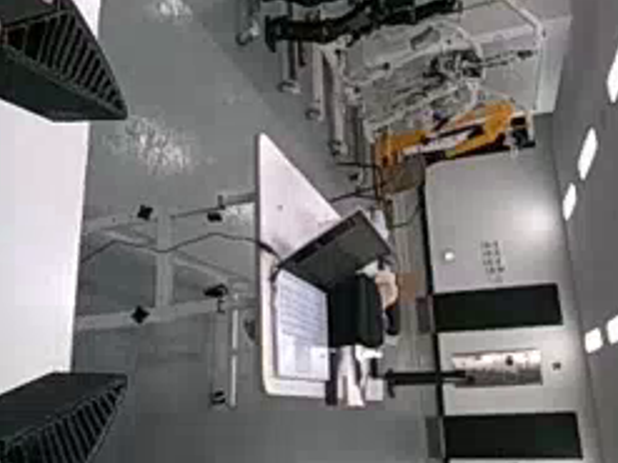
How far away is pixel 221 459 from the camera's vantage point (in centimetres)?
226.7

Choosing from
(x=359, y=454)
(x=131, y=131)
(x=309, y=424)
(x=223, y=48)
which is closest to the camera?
(x=131, y=131)

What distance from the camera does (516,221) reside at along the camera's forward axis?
924.9 cm

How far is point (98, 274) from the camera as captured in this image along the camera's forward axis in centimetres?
169.3

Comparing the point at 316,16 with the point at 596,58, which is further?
the point at 596,58

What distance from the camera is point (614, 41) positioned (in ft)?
18.367

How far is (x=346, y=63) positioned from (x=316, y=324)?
4.178 meters

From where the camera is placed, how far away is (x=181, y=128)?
2.360 metres

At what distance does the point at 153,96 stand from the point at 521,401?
8.784m

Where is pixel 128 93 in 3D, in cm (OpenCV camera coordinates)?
(-66.7, -51.0, 202.3)

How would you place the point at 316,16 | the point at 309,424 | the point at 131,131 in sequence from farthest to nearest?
1. the point at 316,16
2. the point at 309,424
3. the point at 131,131

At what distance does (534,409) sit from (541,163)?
4.134m

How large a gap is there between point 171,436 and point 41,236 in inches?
64.52

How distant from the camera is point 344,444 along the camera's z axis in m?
4.057

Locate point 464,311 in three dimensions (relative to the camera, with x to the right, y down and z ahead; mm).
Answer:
(2747, 1420, 9567)

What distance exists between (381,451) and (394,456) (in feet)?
1.948

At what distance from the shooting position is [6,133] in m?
0.488

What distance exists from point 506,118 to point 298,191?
5262 millimetres

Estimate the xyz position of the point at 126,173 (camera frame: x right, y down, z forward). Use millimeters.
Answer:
(-656, -207, 1961)

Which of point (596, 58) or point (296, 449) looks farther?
point (596, 58)

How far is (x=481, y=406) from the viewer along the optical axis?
9.257m

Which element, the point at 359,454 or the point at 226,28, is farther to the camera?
the point at 359,454

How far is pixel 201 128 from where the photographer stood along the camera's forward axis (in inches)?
99.32
